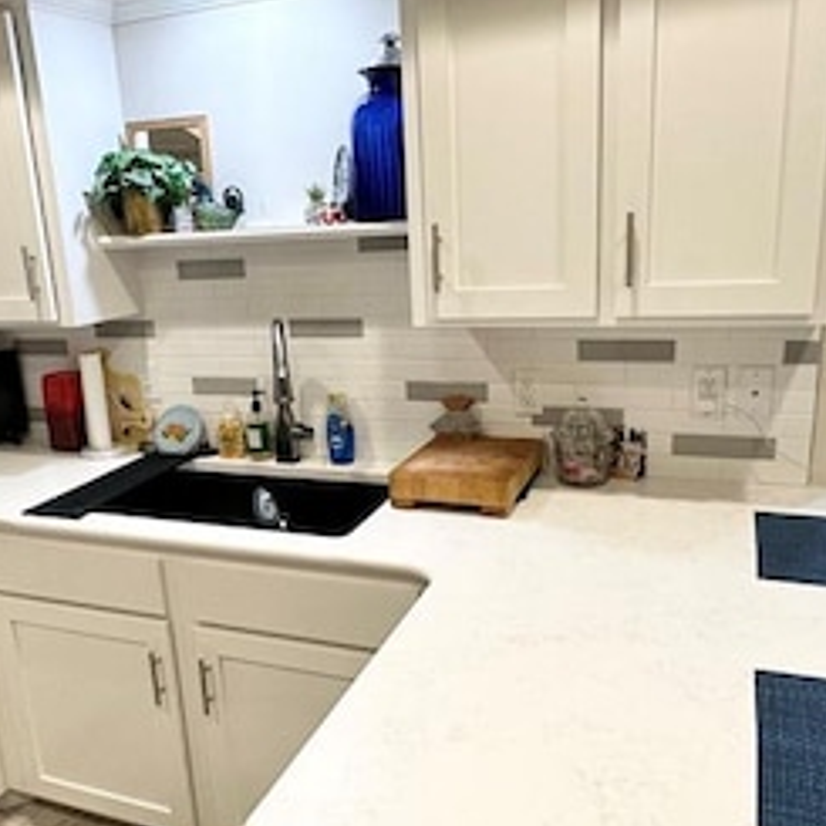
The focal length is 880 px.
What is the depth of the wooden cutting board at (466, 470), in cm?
198.6
